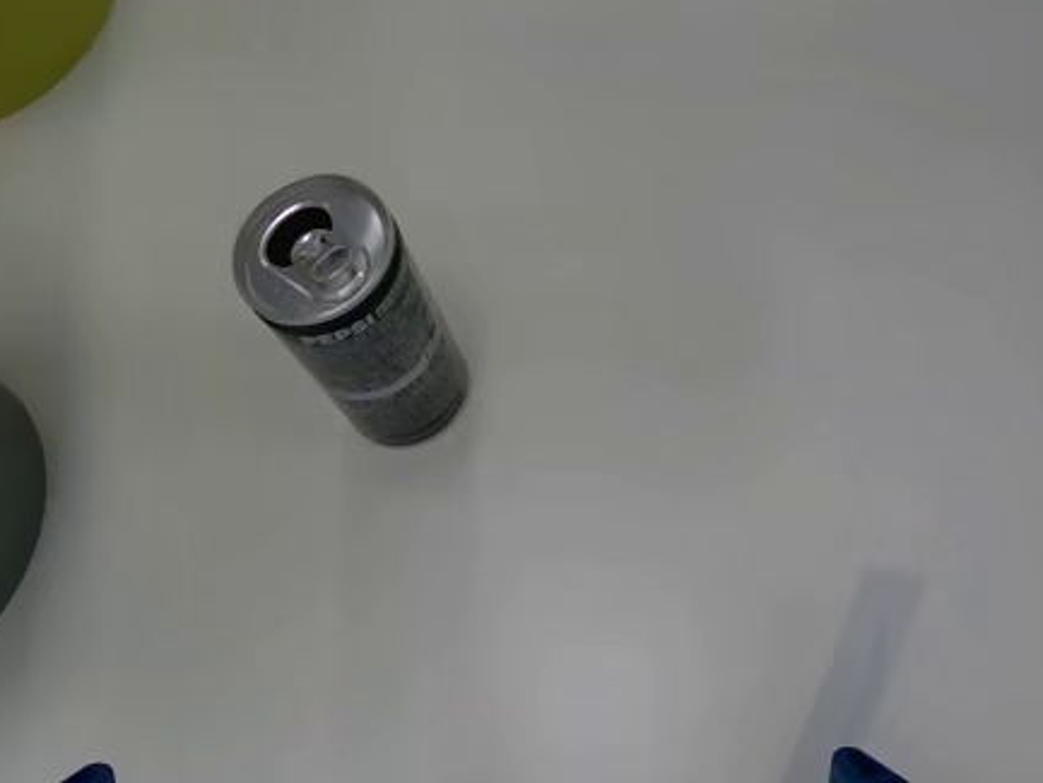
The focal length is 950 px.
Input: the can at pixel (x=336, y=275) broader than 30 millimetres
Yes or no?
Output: Yes
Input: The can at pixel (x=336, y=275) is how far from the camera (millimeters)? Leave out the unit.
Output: 286
